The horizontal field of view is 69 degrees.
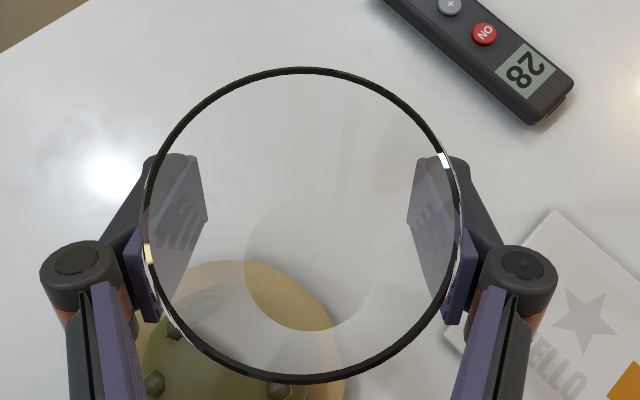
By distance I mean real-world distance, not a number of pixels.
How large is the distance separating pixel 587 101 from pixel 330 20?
0.205 meters

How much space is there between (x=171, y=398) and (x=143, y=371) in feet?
0.083

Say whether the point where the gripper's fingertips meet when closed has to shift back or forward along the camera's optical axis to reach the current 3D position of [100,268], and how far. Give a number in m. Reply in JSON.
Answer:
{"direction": "back", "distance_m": 0.040}

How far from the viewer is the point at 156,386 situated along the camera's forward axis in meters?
0.236

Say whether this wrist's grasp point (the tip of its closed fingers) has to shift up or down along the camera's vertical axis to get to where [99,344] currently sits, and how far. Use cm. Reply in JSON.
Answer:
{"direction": "down", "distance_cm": 2.4}

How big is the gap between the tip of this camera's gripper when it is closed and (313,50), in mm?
250

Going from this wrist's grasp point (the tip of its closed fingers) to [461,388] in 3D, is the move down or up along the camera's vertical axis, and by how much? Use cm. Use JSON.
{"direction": "down", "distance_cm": 3.0}

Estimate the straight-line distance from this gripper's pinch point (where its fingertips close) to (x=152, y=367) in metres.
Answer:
0.163

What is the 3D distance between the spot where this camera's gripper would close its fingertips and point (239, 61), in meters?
0.250

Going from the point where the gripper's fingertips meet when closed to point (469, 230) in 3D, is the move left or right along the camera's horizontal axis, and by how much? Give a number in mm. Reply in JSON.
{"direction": "right", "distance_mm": 39}

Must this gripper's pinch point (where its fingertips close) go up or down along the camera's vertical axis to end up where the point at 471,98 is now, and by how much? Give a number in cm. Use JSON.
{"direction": "up", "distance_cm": 7.8}

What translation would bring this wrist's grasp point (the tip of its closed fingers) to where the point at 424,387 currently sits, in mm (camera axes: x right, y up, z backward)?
(71, -119, -162)

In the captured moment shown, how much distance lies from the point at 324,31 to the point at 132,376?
1.071 ft

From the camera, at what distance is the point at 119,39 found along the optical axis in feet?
1.175

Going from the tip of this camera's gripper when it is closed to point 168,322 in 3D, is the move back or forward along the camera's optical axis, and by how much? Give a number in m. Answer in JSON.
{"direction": "forward", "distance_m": 0.109}

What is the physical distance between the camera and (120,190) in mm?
328

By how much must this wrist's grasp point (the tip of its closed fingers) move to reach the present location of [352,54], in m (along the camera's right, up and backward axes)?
(0.029, 0.114, -0.220)

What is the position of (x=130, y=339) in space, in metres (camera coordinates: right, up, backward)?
(-0.040, -0.030, -0.099)

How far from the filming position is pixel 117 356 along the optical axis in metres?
0.080

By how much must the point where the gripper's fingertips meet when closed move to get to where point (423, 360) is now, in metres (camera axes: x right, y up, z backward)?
(0.072, -0.103, -0.166)
